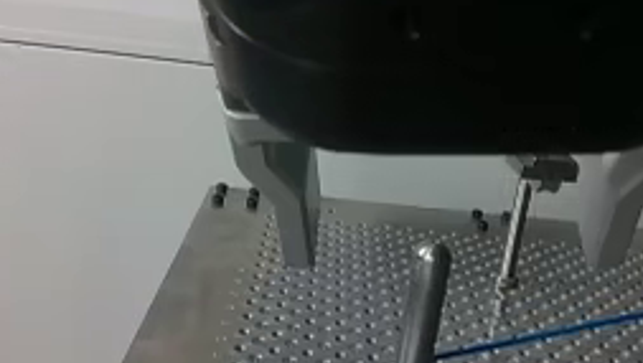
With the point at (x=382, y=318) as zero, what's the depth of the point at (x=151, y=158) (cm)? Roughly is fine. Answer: 68 cm.
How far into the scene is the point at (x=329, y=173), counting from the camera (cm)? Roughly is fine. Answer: 117 cm.
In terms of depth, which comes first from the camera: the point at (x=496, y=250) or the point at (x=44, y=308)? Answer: The point at (x=496, y=250).
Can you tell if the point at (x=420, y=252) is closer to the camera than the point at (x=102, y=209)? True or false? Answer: True.
